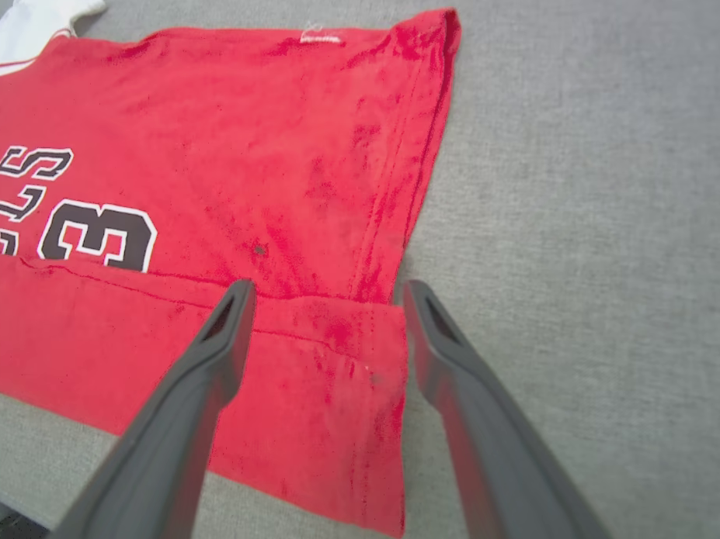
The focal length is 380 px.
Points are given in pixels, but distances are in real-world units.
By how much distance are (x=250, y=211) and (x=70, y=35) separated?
238mm

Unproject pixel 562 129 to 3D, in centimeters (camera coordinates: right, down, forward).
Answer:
(9.4, -6.6, 18.5)

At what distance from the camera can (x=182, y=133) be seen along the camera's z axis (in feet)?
0.720

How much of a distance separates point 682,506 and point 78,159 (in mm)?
345

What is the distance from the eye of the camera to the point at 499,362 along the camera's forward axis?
0.525 feet

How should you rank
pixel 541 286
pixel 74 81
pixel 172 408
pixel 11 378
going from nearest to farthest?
pixel 172 408, pixel 541 286, pixel 11 378, pixel 74 81

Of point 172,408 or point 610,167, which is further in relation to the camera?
point 610,167

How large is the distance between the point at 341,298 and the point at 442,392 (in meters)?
0.089

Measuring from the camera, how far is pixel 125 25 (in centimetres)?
27.6

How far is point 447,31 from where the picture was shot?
202mm

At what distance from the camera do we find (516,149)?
18.5 cm

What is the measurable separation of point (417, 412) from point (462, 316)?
0.146 feet

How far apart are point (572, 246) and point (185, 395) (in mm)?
161

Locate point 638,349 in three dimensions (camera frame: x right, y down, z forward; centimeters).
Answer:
(10.7, 3.1, 15.4)

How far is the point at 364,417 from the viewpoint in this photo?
5.96 inches

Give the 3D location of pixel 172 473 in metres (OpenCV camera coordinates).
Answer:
(-0.030, 0.033, 0.058)

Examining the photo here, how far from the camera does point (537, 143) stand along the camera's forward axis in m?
0.184

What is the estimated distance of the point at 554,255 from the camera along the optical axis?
16.8cm

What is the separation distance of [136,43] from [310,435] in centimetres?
28.2

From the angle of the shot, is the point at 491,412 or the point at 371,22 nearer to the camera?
the point at 491,412

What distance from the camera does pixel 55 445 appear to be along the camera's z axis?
0.184 metres

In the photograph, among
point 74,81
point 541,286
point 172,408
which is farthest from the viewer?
point 74,81

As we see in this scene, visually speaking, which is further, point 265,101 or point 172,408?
point 265,101
